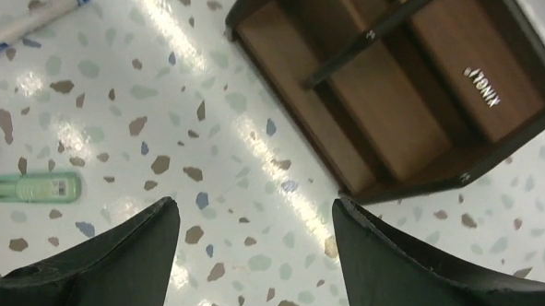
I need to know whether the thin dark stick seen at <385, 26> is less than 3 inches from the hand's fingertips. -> no
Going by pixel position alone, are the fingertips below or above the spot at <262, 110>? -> below
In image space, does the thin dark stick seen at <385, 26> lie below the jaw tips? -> no
